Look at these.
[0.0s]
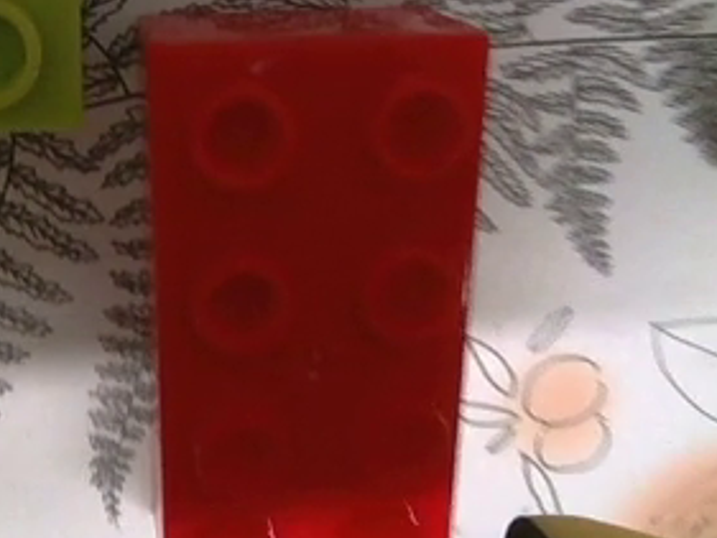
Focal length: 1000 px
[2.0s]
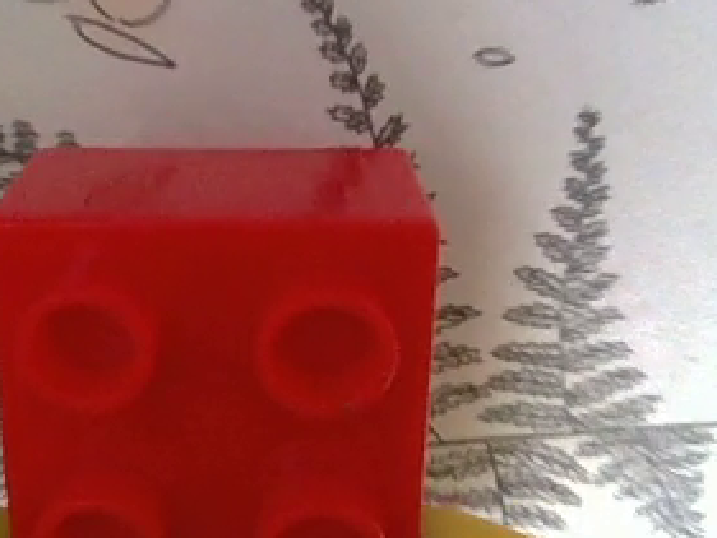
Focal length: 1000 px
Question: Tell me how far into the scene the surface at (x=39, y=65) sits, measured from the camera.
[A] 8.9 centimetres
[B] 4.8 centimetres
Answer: A

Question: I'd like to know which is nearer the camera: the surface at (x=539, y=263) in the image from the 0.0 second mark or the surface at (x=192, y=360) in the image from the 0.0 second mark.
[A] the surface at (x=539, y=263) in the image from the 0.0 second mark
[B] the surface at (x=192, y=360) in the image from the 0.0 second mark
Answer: B

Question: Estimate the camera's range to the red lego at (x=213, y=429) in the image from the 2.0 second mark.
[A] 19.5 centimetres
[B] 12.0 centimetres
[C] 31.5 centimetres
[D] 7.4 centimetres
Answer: D

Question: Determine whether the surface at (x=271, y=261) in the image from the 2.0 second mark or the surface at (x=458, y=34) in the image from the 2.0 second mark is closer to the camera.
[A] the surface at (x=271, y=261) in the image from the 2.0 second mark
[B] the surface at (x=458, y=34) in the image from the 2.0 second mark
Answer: A

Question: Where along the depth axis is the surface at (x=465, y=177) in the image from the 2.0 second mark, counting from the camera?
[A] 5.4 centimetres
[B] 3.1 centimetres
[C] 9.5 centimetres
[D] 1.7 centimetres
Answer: C

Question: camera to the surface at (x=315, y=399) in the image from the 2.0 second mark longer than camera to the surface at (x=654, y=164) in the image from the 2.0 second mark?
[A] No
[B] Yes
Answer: A

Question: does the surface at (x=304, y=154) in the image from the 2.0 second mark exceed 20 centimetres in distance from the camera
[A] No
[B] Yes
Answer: A

